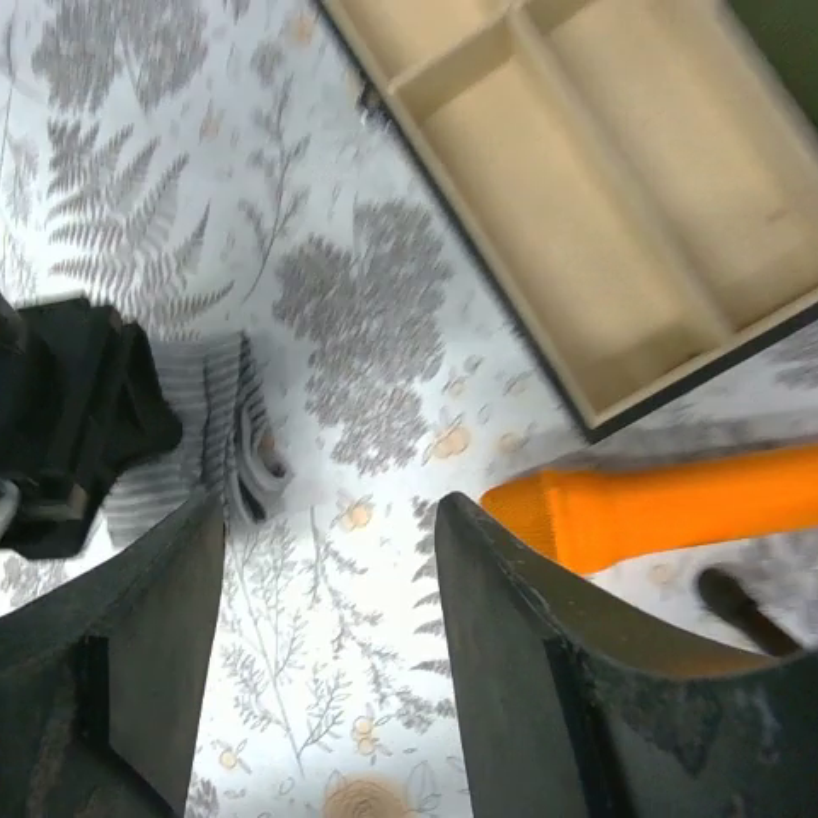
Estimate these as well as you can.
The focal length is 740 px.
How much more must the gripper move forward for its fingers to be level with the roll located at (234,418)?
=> About 16.1cm.
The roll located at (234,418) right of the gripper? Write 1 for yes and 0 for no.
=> 0
